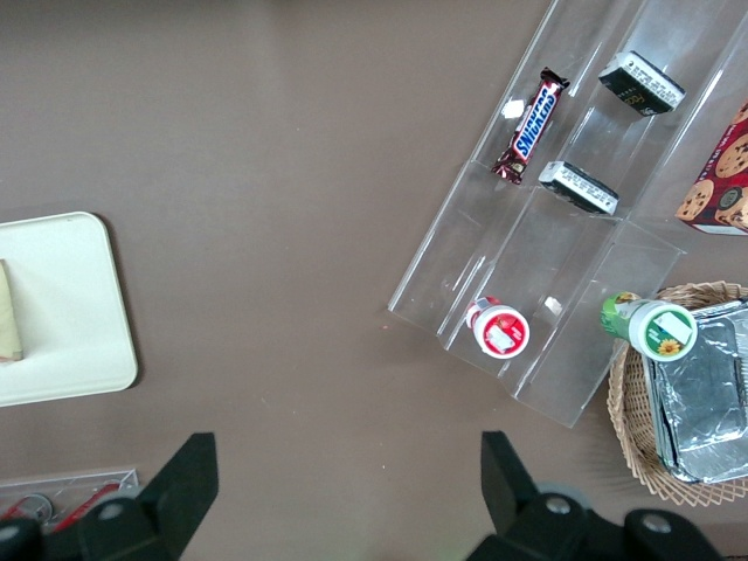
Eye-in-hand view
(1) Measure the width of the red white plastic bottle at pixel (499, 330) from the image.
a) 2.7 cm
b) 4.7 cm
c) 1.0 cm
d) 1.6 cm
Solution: b)
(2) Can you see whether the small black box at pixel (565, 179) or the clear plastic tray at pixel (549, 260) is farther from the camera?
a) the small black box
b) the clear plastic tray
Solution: b)
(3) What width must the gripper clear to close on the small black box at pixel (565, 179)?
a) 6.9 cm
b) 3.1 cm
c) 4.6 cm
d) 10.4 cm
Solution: b)
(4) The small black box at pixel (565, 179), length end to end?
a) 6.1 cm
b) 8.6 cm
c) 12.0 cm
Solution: b)
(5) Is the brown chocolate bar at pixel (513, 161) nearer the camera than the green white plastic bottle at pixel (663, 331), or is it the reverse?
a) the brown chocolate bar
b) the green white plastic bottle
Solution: b)
